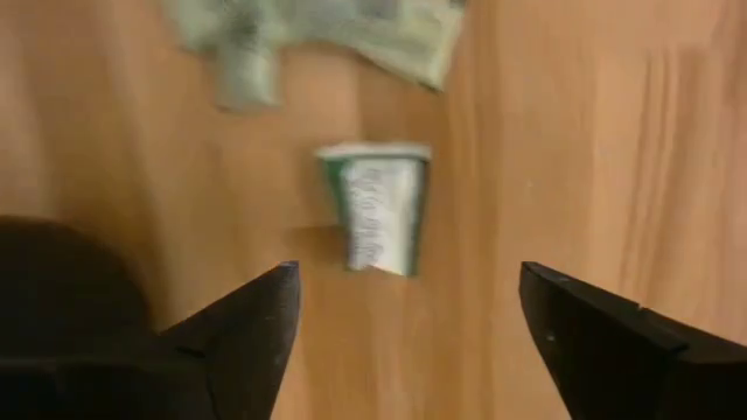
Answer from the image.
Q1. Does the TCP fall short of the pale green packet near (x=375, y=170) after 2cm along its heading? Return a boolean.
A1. True

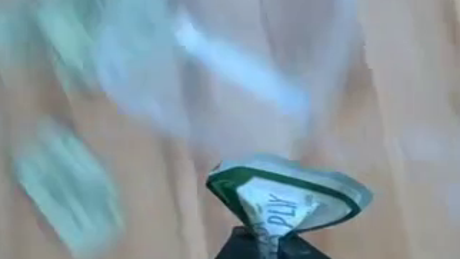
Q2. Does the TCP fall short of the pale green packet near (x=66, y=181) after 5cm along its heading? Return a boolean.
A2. True

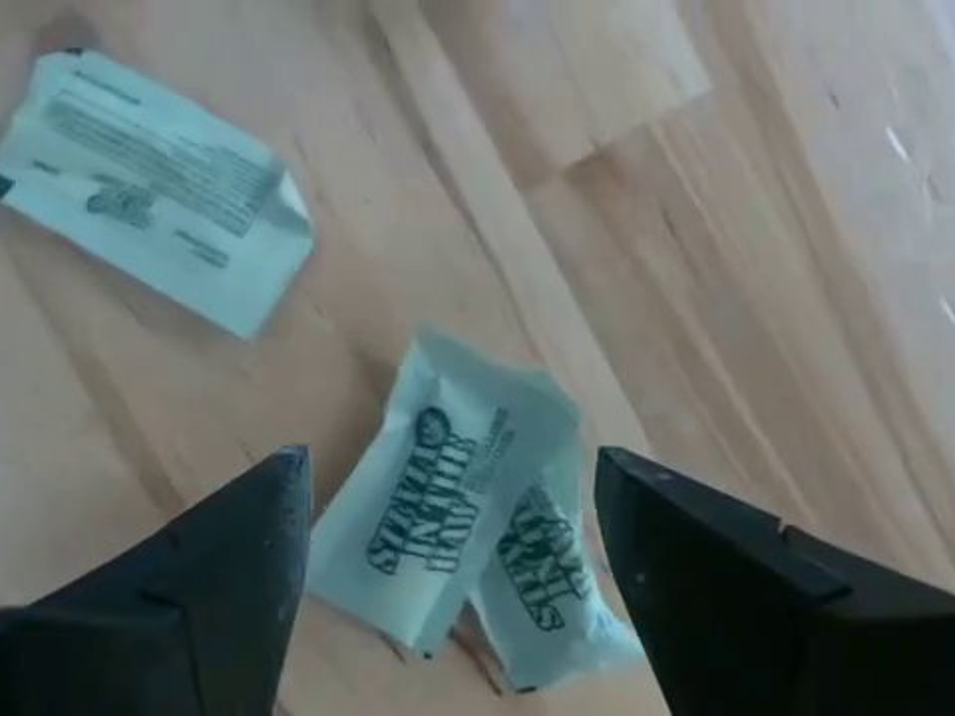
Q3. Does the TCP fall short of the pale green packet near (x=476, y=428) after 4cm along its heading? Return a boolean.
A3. False

